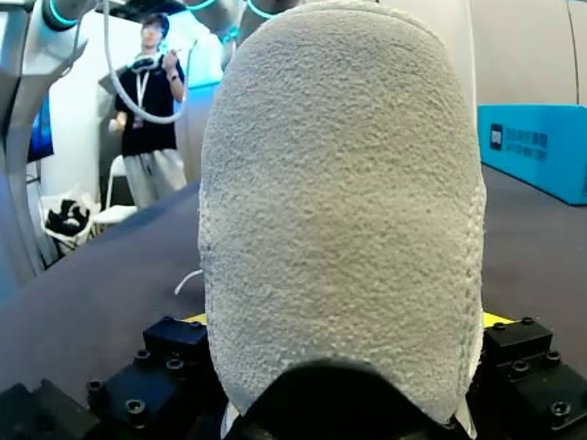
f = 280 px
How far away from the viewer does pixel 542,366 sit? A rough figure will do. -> 4 centimetres.
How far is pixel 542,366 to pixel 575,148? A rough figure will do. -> 37 centimetres.
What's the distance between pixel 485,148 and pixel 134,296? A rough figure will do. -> 67 centimetres.
